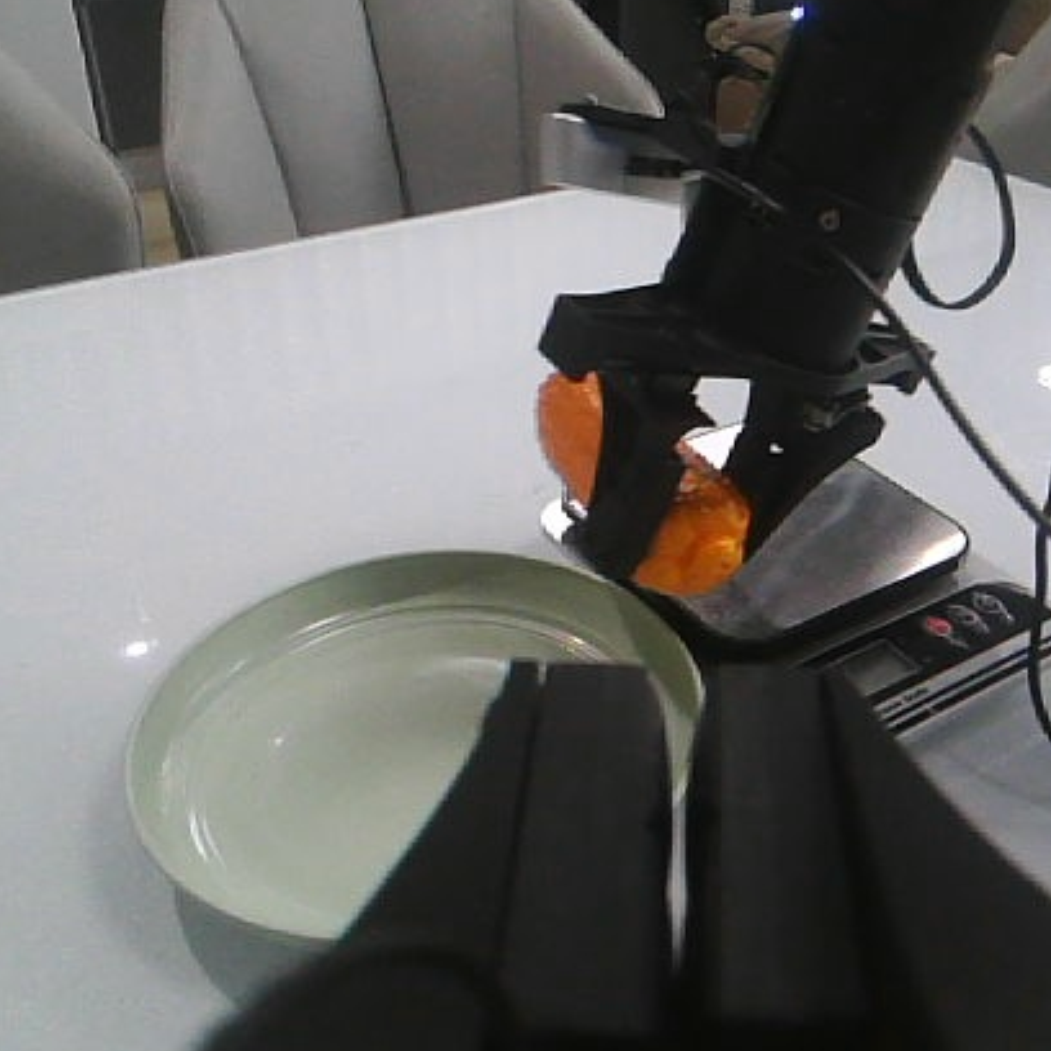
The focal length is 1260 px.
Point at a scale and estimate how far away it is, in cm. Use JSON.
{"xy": [866, 586], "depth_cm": 50.3}
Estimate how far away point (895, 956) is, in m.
0.072
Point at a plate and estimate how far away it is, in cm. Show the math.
Location: (305, 740)
Opposite edges: (140, 835), (654, 616)
Size in pixels = √((654 - 140)² + (835 - 616)²) = 559 px
Real size ≈ 19.2 cm
Distance from the camera = focal length · real size / size in pixels = 1260 · 19.2 / 559 = 43.3 cm
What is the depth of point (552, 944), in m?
0.077
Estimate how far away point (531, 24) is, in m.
1.263
